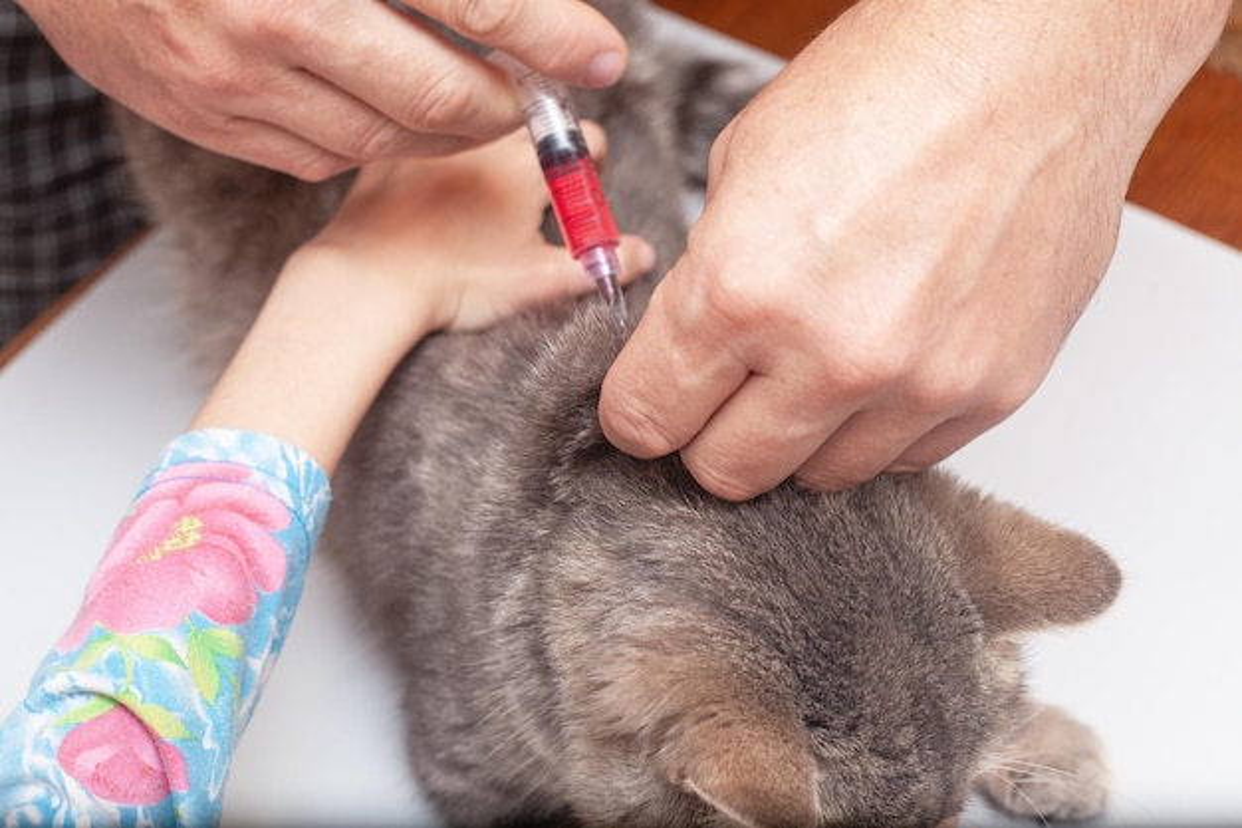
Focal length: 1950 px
The distance from the camera to the syringe comes out to 438mm.
Compared with point (852, 354), point (219, 245) is farther from the lens by 179mm.
From where the picture was taken, point (778, 531) is about 392mm away.
From the lens, point (635, 586) is about 398mm away.
The syringe located at (570, 175) lies at a distance from point (852, 354) of about 103mm.
